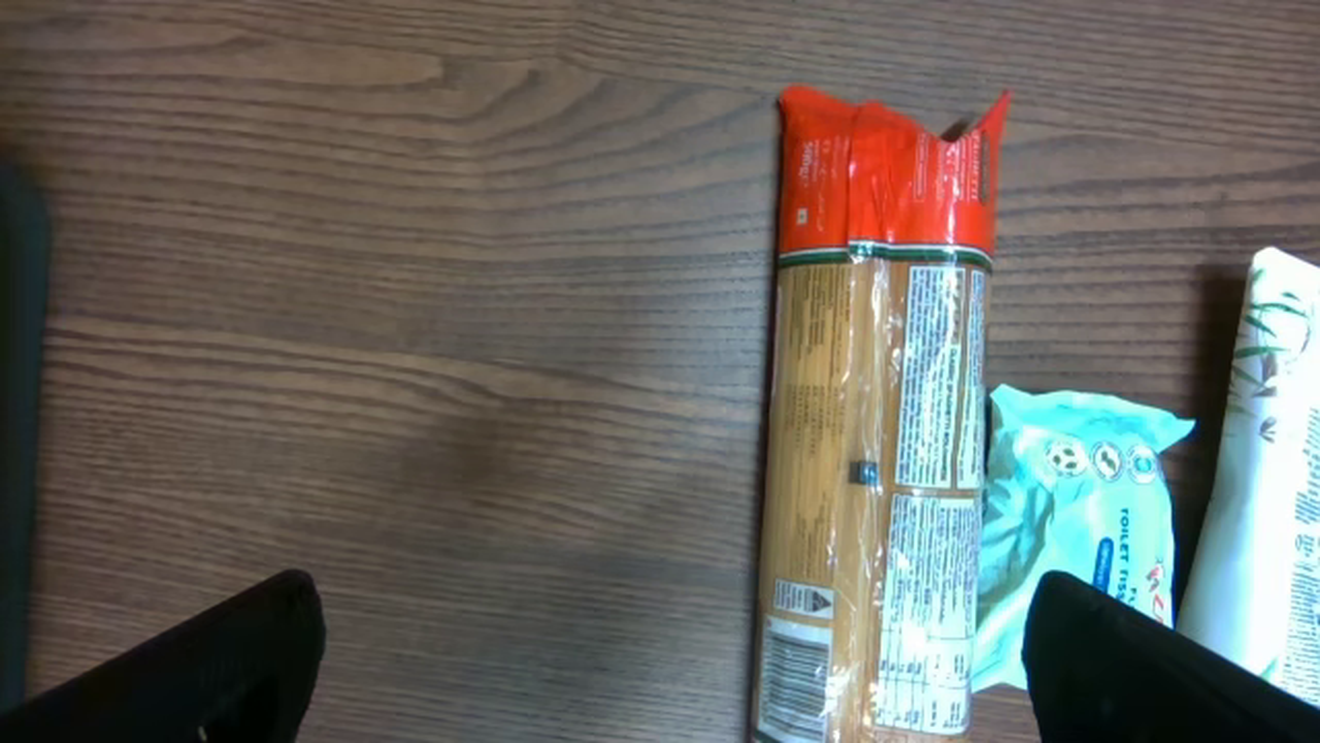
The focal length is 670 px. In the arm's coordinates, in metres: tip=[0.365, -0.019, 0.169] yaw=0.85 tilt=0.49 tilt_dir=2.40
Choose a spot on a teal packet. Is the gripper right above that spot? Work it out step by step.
Teal packet: pixel (1079, 506)
Where the gripper would land: (653, 472)
Gap right in the picture ≈ 0.154 m
Gap up in the picture ≈ -0.009 m
Picture right, in the arm's axes = (cos(yaw), sin(yaw)) = (cos(0.85), sin(0.85)) = (0.660, 0.751)
Picture up, in the arm's axes = (-sin(yaw), cos(yaw)) = (-0.751, 0.660)
Move = gap right × picture right + gap up × picture up = 0.154 × (0.660, 0.751) + (-0.009) × (-0.751, 0.660) = (0.108, 0.110) m
Target = tip + move = (0.365, -0.019) + (0.108, 0.110) = (0.473, 0.091) m
Distance to move = √(0.108² + 0.110²) = 0.154 m
Lined up (within 0.02 m)? 0.154 ≥ 0.02, so no
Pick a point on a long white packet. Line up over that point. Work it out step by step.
Long white packet: pixel (1248, 616)
Where the gripper would land: (653, 472)
Gap right in the picture ≈ 0.206 m
Gap up in the picture ≈ -0.045 m
Picture right, in the arm's axes = (cos(yaw), sin(yaw)) = (cos(0.85), sin(0.85)) = (0.660, 0.751)
Picture up, in the arm's axes = (-sin(yaw), cos(yaw)) = (-0.751, 0.660)
Move = gap right × picture right + gap up × picture up = 0.206 × (0.660, 0.751) + (-0.045) × (-0.751, 0.660) = (0.170, 0.125) m
Target = tip + move = (0.365, -0.019) + (0.170, 0.125) = (0.535, 0.106) m
Distance to move = √(0.170² + 0.125²) = 0.211 m
Already lined up (within 0.02 m)? 0.211 ≥ 0.02, so no
